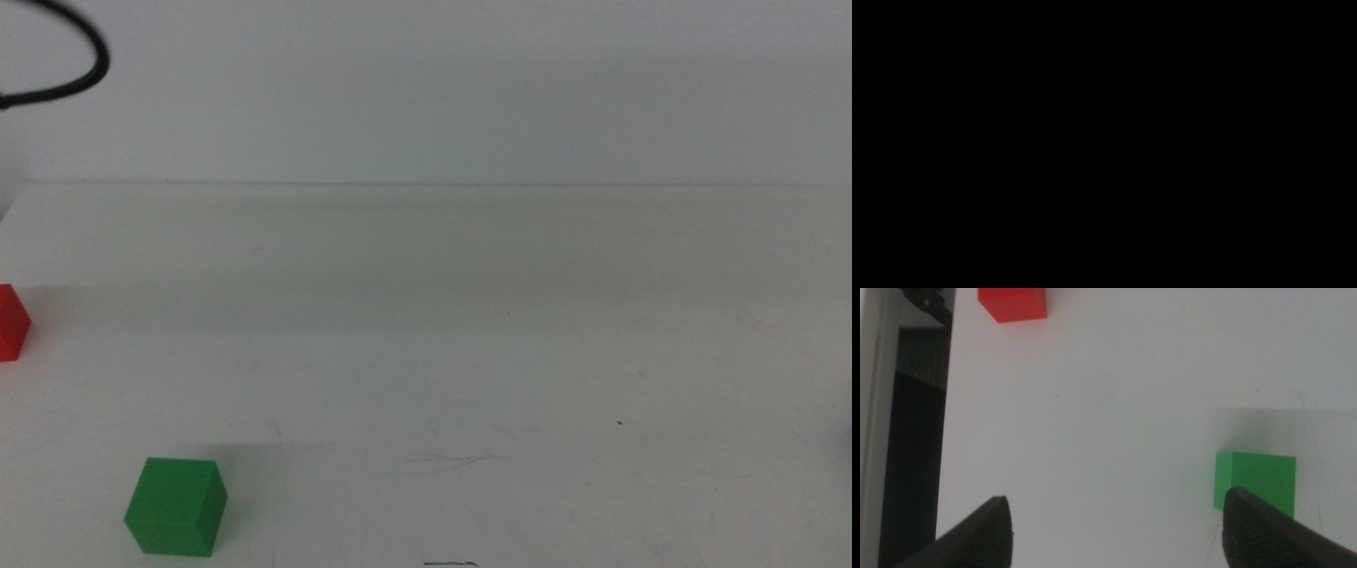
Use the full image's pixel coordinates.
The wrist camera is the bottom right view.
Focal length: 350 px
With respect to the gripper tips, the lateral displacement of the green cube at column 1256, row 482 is 113 millimetres right.
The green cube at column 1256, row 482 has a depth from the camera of 280 millimetres.
